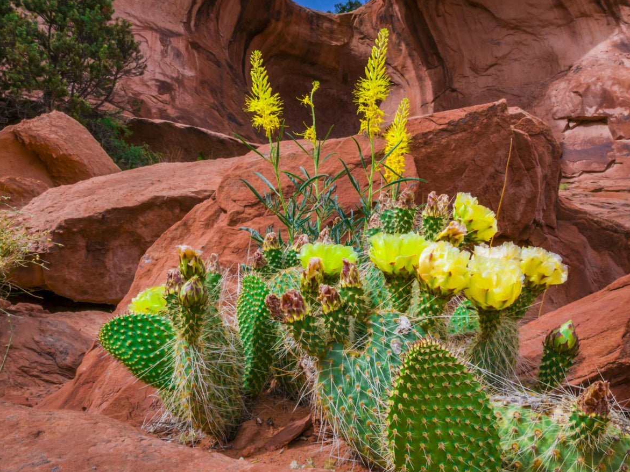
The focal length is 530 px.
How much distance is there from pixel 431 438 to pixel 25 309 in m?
4.05

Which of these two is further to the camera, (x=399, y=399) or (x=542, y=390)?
(x=542, y=390)

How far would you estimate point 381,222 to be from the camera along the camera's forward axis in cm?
191

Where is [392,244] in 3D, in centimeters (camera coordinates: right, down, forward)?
(20, 2, 137)

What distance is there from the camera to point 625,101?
34.5 ft

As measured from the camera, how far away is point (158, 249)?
339cm

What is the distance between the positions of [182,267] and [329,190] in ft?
3.31

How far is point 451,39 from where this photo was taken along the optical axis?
44.0 ft

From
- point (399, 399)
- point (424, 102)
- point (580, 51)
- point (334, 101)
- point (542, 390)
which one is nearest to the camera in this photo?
point (399, 399)

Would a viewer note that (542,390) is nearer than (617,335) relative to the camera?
Yes

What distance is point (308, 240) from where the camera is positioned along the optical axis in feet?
6.16

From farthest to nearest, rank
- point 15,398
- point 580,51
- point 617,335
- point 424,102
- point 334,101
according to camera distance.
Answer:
point 334,101, point 424,102, point 580,51, point 15,398, point 617,335

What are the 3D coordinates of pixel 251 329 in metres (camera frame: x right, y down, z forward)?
(-0.21, 0.31, 1.75)

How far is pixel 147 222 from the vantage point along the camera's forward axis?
4.82 metres

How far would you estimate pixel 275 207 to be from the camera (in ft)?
7.87

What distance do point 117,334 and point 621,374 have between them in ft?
5.28

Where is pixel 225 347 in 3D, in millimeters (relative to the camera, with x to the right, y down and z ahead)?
(-266, 334, 1590)

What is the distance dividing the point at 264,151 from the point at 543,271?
121 inches

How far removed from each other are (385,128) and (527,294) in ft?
5.41

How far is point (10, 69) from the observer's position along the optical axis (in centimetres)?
1058

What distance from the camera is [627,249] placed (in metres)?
5.15

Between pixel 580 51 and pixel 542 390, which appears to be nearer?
pixel 542 390

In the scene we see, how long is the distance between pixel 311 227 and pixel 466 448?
59.8 inches
